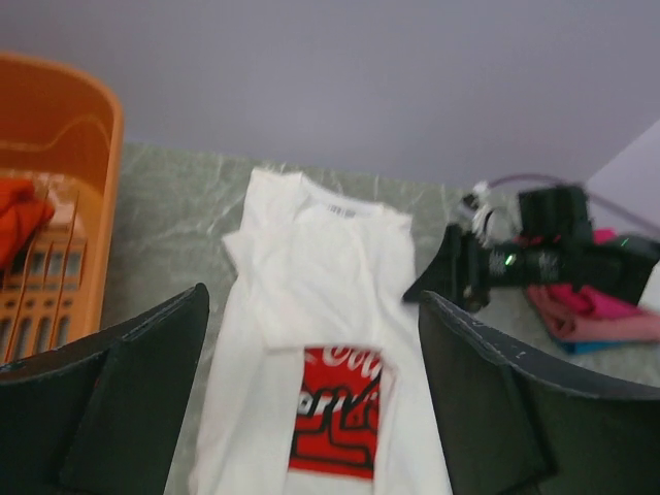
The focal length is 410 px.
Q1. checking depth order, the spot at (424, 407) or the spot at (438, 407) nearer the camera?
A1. the spot at (438, 407)

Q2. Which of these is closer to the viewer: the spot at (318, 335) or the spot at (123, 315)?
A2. the spot at (123, 315)

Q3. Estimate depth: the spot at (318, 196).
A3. 656mm

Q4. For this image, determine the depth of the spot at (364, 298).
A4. 564mm

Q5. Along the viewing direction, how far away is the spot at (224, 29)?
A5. 490mm

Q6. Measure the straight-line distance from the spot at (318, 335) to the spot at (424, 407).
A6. 160mm

